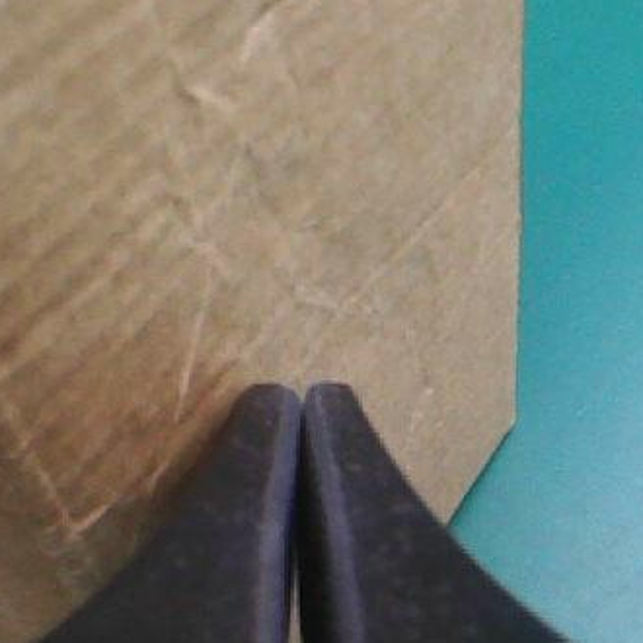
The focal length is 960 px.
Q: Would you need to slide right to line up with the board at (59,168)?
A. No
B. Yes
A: A.
